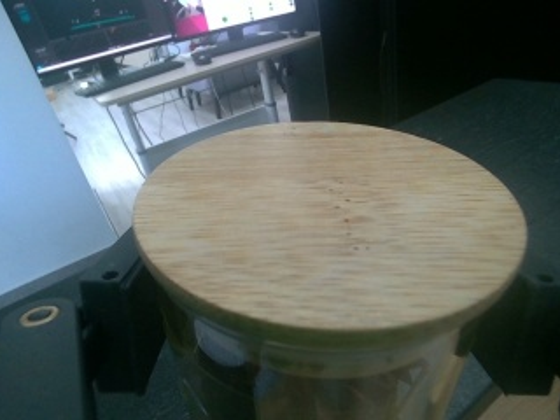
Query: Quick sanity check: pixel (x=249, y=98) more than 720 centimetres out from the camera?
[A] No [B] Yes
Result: [A] No
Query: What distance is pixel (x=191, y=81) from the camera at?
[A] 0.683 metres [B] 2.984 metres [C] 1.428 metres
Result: [C] 1.428 metres
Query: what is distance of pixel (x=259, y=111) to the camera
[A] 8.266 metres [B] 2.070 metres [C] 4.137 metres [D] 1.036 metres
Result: [B] 2.070 metres
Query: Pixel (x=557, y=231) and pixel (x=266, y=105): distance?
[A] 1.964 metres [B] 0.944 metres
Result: [A] 1.964 metres
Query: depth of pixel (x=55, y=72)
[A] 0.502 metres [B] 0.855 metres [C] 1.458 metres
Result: [C] 1.458 metres
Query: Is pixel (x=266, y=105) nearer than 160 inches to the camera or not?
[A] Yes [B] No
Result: [A] Yes
